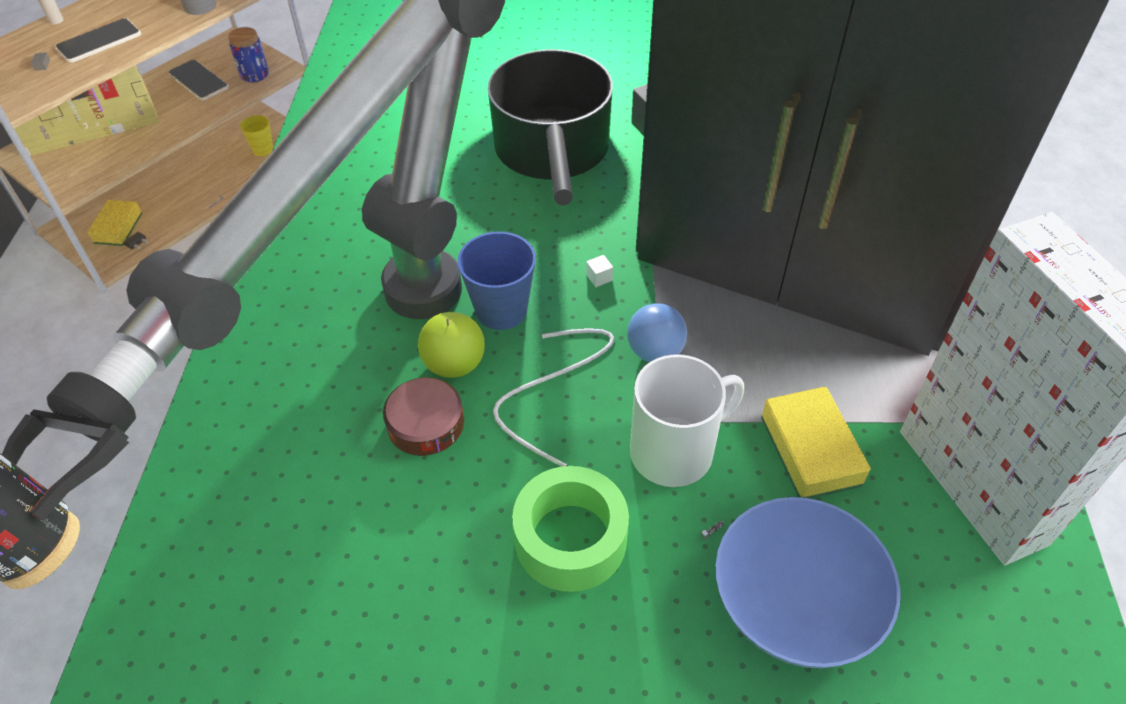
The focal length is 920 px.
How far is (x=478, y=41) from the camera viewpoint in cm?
148.5

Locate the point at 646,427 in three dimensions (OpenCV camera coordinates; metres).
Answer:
(0.081, 0.074, 0.902)

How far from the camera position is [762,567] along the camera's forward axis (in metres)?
0.90

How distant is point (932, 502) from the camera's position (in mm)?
947

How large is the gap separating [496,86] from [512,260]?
1.055 ft

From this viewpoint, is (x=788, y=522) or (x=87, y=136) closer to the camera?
(x=788, y=522)

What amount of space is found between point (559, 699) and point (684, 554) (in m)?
0.19

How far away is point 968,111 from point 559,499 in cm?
53.0

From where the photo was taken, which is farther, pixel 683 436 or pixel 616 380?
pixel 616 380

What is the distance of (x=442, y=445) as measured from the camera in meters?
0.98

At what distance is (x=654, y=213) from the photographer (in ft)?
3.59

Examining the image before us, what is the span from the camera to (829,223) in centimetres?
98.9

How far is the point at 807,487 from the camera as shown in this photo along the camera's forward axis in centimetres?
92.8

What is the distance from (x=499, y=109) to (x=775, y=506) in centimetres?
64.1

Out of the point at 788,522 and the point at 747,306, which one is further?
the point at 747,306

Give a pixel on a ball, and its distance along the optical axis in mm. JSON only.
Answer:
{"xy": [656, 332], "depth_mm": 1014}

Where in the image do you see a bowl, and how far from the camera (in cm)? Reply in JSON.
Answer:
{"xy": [807, 583], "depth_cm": 88.9}

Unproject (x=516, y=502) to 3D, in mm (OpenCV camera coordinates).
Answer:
(-45, 146, 899)

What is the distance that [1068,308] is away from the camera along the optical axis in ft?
2.37
